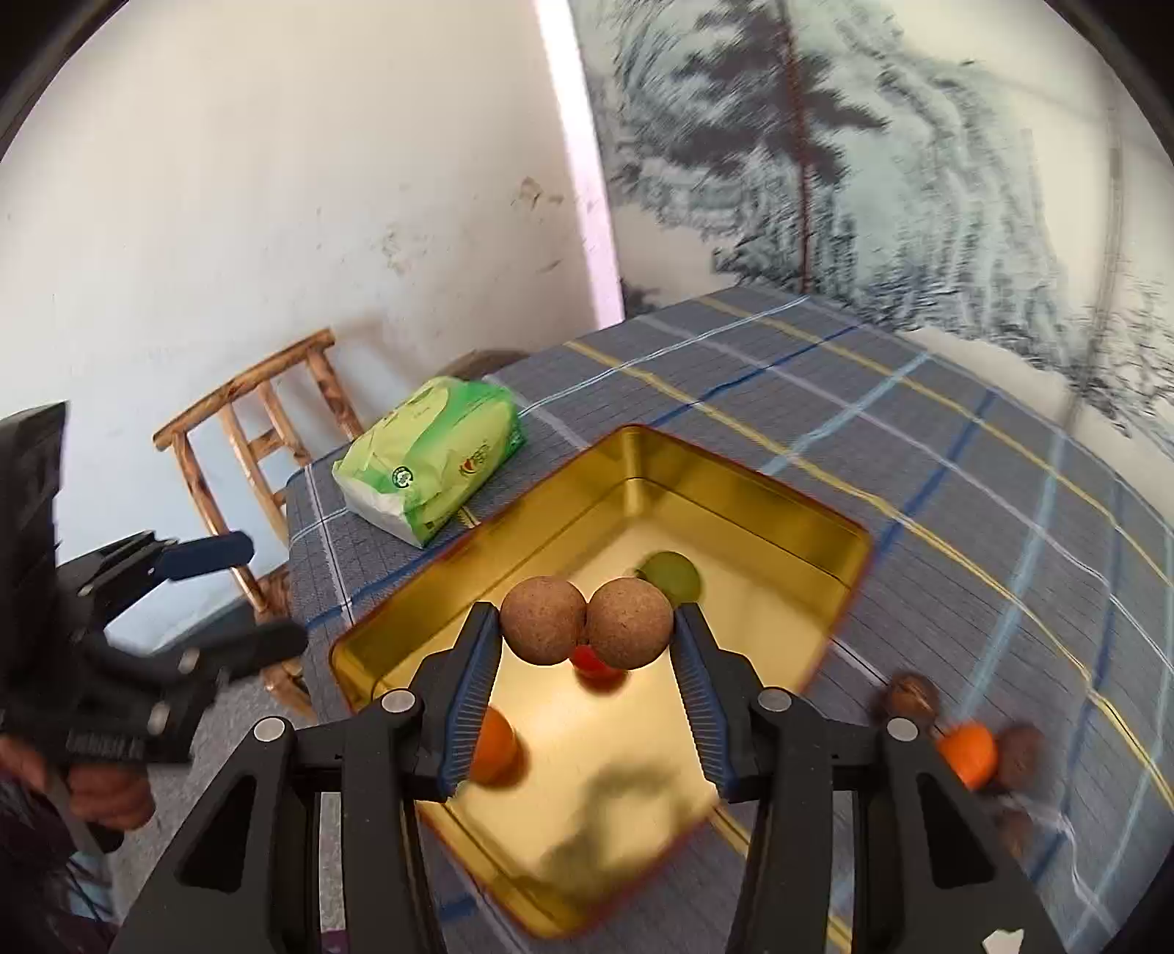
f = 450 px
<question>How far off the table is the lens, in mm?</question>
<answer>The camera is at 217 millimetres.</answer>
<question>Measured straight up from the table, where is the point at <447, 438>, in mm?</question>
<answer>Its height is 53 millimetres.</answer>
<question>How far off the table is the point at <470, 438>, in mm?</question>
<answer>It's 46 millimetres up.</answer>
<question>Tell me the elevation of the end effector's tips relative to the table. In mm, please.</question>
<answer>I'd estimate 103 millimetres.</answer>
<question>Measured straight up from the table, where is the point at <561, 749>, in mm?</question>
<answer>Its height is 0 millimetres.</answer>
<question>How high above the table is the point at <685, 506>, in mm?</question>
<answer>It's 0 millimetres up.</answer>
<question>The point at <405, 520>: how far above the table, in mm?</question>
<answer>Its height is 26 millimetres.</answer>
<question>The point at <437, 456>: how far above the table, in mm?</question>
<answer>Its height is 48 millimetres.</answer>
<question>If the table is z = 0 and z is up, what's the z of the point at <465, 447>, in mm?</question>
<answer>Its height is 43 millimetres.</answer>
